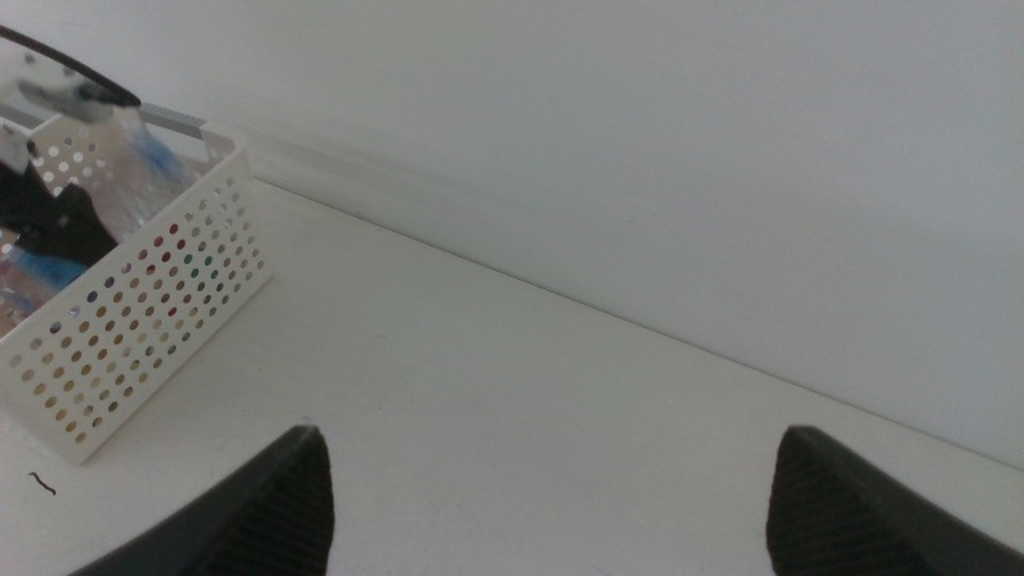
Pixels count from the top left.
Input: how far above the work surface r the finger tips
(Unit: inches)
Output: I'd estimate 14.8 inches.
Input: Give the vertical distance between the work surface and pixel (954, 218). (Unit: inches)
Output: Its height is 8.1 inches.
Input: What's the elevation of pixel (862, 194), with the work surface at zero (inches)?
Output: It's 8.0 inches up.
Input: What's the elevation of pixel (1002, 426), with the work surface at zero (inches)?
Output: It's 1.9 inches up.
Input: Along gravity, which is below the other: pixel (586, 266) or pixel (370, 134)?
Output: It's pixel (586, 266).
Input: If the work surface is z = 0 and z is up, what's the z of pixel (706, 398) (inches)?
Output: It's 0.0 inches up.
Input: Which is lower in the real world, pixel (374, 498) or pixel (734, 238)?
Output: Pixel (374, 498) is lower.
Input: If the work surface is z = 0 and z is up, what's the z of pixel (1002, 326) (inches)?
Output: Its height is 5.4 inches.
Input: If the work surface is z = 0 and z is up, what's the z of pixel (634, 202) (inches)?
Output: Its height is 5.5 inches.
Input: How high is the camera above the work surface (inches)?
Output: The camera is at 19.1 inches.
